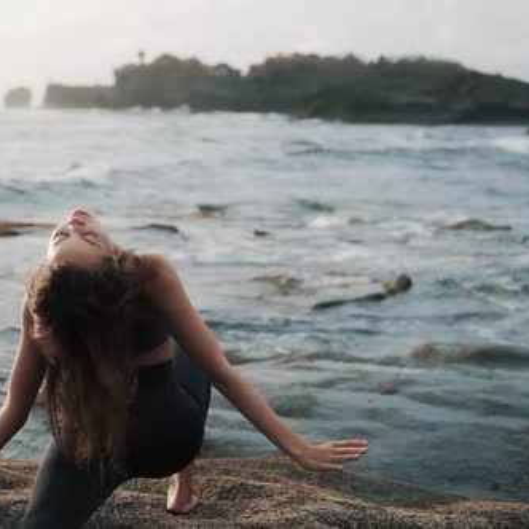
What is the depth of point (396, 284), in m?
9.594
